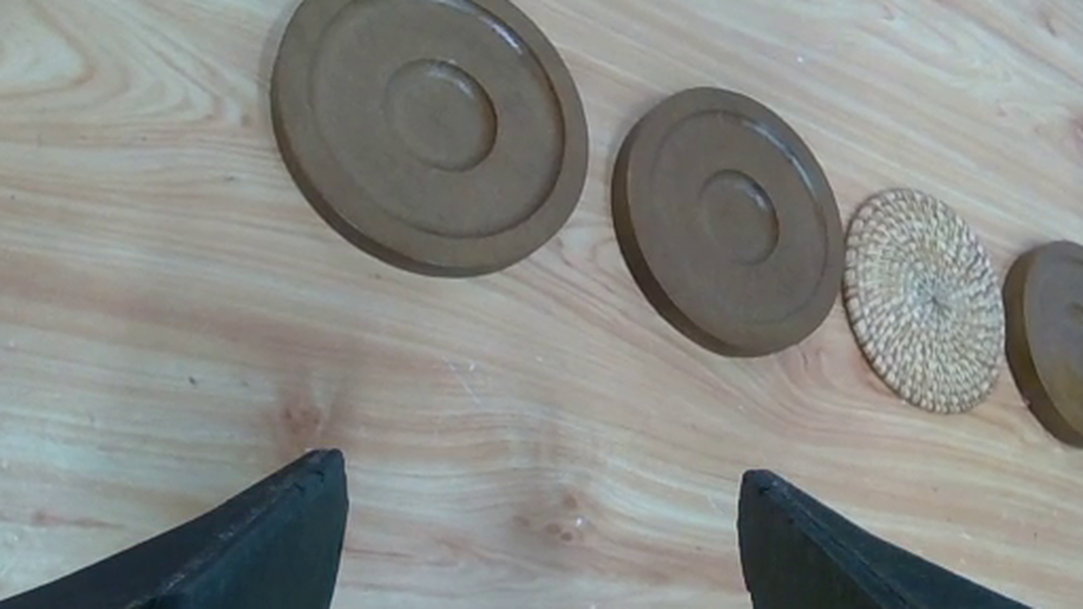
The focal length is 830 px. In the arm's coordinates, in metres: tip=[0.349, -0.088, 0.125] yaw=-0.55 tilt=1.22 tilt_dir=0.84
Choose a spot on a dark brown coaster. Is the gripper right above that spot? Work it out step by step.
Dark brown coaster: at (430, 119)
Spot straight below the gripper: (371, 537)
Gap right in the image ~ 0.004 m
Gap up in the image ~ 0.137 m
Image right, in the arm's axes = (cos(yaw), sin(yaw)) = (cos(-0.55), sin(-0.55)) = (0.853, -0.523)
Image up, in the arm's axes = (-sin(yaw), cos(yaw)) = (0.523, 0.853)
Move = gap right * image right + gap up * image up = 0.004 * (0.853, -0.523) + 0.137 * (0.523, 0.853) = (0.075, 0.115) m
Goal = tip + move = (0.349, -0.088) + (0.075, 0.115) = (0.424, 0.027) m
Distance to move = sqrt(0.075**2 + 0.115**2) = 0.137 m
Lined up (within 0.02 m)? 0.137 >= 0.02, so no
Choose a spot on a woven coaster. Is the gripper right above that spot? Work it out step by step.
Woven coaster: at (923, 288)
Spot straight below the gripper: (371, 537)
Gap right in the image ~ 0.243 m
Gap up in the image ~ 0.129 m
Image right, in the arm's axes = (cos(yaw), sin(yaw)) = (cos(-0.55), sin(-0.55)) = (0.853, -0.523)
Image up, in the arm's axes = (-sin(yaw), cos(yaw)) = (0.523, 0.853)
Move = gap right * image right + gap up * image up = 0.243 * (0.853, -0.523) + 0.129 * (0.523, 0.853) = (0.275, -0.017) m
Goal = tip + move = (0.349, -0.088) + (0.275, -0.017) = (0.624, -0.105) m
Distance to move = sqrt(0.275**2 + (-0.017)**2) = 0.276 m
Lined up (within 0.02 m)? 0.276 >= 0.02, so no
